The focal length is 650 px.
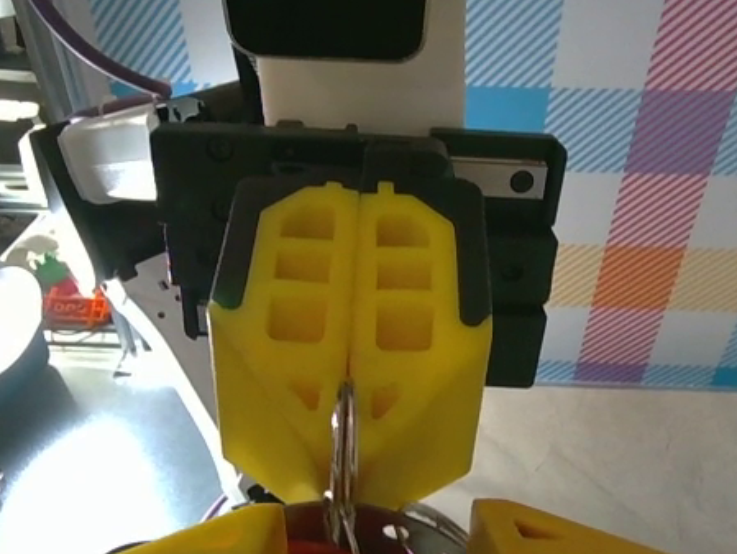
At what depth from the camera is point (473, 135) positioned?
16.4cm

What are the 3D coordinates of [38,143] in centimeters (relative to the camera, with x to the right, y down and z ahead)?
(-22.1, -8.9, 43.1)

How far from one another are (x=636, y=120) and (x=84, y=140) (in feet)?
1.64

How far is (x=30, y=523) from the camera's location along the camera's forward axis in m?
0.62

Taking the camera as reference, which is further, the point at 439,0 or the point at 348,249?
the point at 439,0

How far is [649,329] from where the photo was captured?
2.572ft

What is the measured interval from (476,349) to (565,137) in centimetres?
58.4

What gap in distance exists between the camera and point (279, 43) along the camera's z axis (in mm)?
138

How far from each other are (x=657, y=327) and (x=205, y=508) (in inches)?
22.04

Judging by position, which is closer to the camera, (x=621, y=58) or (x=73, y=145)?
(x=73, y=145)

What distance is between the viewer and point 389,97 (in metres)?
0.16

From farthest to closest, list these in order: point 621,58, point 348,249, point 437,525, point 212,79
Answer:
point 212,79 > point 621,58 > point 348,249 > point 437,525

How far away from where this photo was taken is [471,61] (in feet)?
2.00

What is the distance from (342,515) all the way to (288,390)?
21 mm

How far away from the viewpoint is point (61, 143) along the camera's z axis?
428 millimetres

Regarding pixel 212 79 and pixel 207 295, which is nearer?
pixel 207 295

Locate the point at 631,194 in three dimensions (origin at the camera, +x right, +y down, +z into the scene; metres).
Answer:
(0.276, -0.086, 0.678)

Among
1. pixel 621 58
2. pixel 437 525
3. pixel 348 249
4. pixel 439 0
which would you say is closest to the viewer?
pixel 437 525

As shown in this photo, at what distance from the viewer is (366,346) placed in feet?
0.36

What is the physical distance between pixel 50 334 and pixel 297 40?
2.744ft

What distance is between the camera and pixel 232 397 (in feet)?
0.37

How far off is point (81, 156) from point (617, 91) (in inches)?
18.81

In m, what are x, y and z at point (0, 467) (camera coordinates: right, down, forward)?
(-0.391, 0.202, 0.674)
